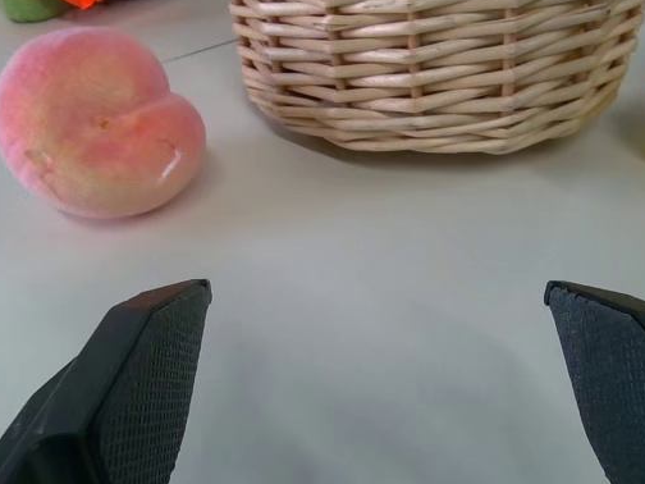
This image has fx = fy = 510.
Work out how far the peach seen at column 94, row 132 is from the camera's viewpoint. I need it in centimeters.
From the lens, the peach seen at column 94, row 132 is about 18.1 centimeters away.
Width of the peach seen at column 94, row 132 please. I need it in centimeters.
The peach seen at column 94, row 132 has a width of 6.8 centimeters.
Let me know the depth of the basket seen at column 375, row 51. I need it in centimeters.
From the viewpoint of this photo, the basket seen at column 375, row 51 is 19.4 centimeters away.
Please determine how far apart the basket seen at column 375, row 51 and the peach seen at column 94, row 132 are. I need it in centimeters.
As the crow flies, the basket seen at column 375, row 51 to the peach seen at column 94, row 132 is 10.9 centimeters.
